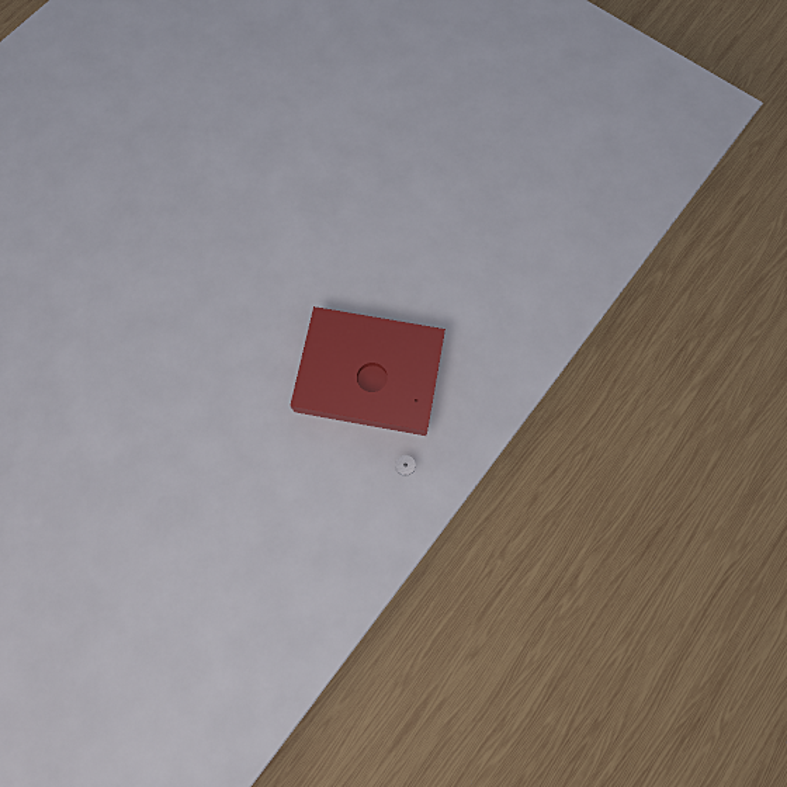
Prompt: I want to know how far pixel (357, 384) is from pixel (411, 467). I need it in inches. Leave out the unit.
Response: 5.6

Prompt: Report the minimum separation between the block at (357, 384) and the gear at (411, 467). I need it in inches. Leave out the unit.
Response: 1.4

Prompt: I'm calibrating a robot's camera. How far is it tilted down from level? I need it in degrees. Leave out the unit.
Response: 75

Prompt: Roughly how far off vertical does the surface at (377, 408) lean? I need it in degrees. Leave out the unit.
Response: 90

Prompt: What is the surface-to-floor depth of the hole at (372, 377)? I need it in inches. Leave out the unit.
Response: 0.6

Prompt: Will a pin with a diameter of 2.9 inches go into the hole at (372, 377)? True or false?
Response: false

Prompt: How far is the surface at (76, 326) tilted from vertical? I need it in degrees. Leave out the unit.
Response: 90

